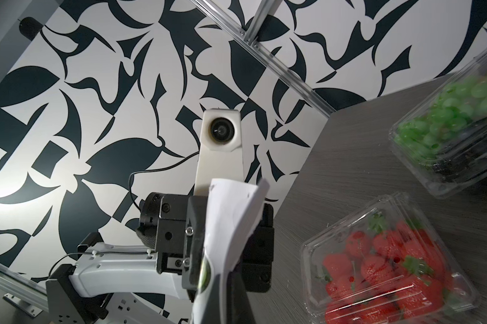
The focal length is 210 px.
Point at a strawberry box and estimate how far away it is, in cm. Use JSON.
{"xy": [386, 281], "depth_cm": 27.0}
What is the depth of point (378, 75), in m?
0.576
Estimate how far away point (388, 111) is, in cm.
53.0
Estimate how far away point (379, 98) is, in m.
0.592
